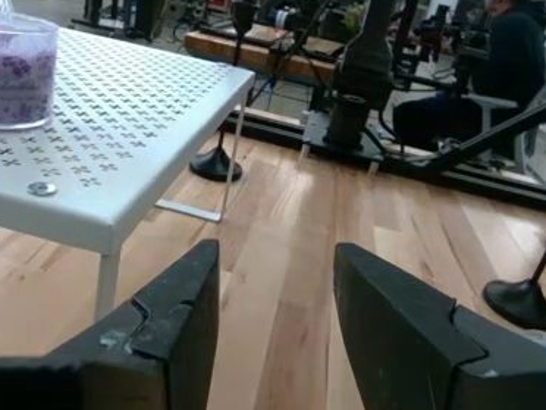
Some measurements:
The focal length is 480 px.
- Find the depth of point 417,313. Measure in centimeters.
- Point 417,313 sits about 7.3 cm away.
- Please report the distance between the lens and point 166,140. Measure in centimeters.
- Point 166,140 sits about 24.1 cm away.
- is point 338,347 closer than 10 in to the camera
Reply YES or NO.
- NO
